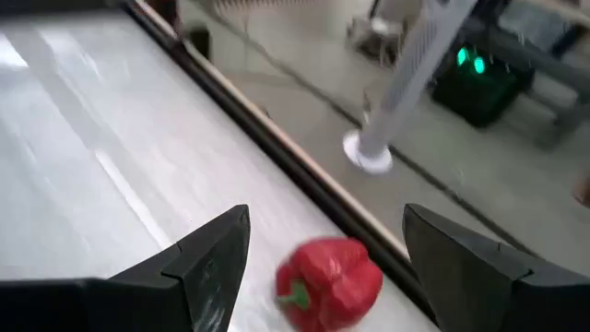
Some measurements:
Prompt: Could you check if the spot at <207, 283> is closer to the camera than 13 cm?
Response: Yes.

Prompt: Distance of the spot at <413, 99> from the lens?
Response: Approximately 149.0 cm.

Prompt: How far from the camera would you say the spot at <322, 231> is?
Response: Approximately 31.8 cm.

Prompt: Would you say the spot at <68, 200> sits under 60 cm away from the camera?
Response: Yes.

